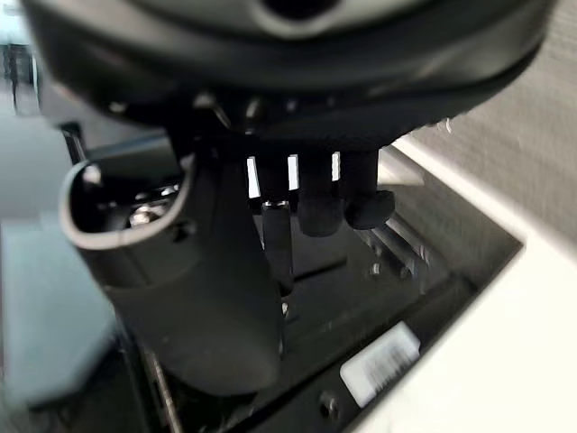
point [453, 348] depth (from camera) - 19 centimeters
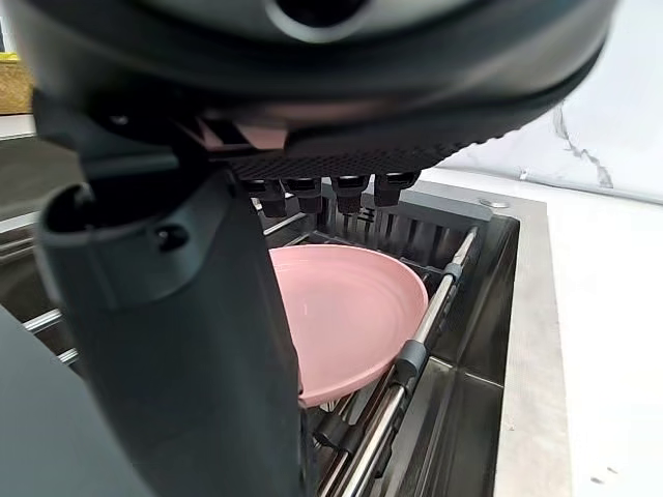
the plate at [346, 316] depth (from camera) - 24 centimeters
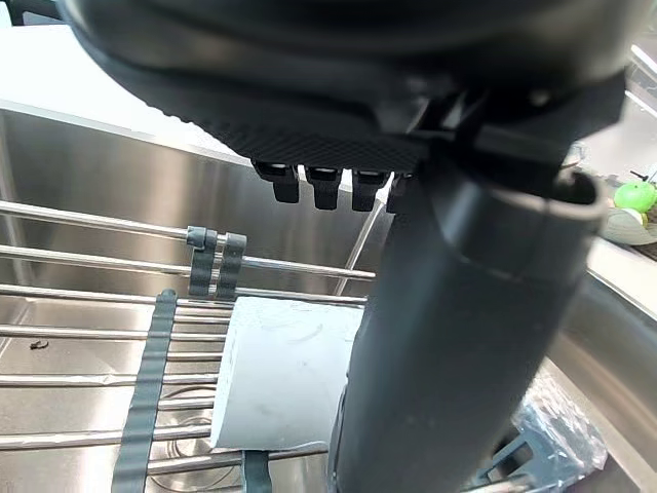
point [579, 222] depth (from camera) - 4 centimeters
